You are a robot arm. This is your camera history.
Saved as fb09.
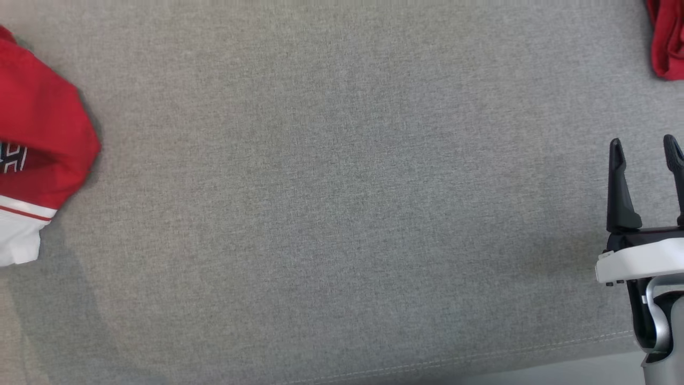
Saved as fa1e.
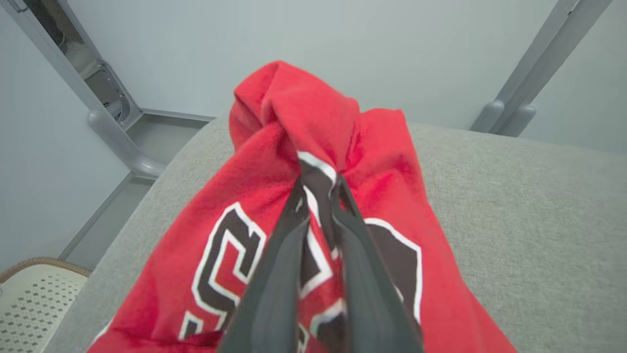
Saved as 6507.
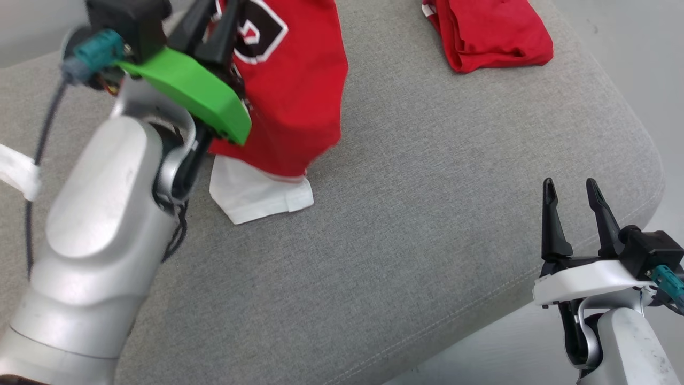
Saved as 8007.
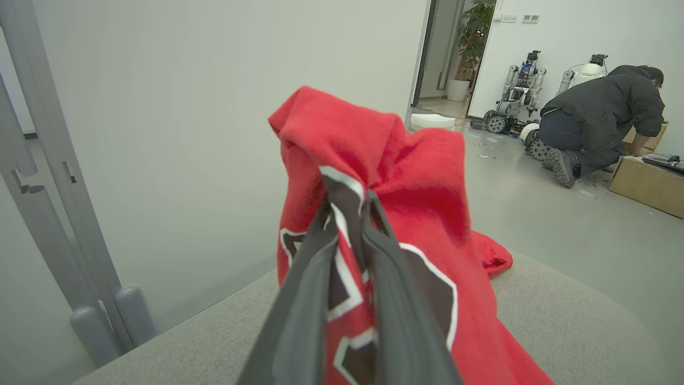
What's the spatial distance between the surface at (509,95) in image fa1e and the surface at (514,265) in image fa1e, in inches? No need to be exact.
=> About 19 inches.
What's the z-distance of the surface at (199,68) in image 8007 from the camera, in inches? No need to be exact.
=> 18 inches.
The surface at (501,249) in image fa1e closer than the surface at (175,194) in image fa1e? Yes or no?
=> yes
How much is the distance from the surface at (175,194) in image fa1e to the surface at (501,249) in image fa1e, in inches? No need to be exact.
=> Around 11 inches.
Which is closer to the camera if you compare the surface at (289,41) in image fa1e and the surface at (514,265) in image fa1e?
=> The surface at (514,265) in image fa1e sits closer.
